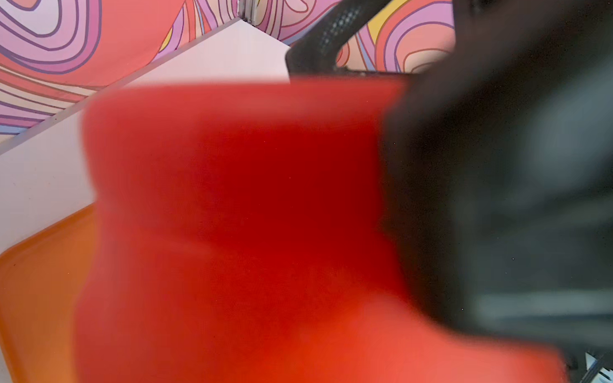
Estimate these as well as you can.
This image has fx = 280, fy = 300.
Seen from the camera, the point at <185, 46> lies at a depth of 59.1 centimetres.
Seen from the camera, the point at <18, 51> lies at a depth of 33.9 centimetres.
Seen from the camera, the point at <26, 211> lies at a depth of 32.5 centimetres.
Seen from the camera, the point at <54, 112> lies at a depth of 42.0 centimetres.
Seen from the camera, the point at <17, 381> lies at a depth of 25.3 centimetres.
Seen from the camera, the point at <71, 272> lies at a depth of 30.6 centimetres.
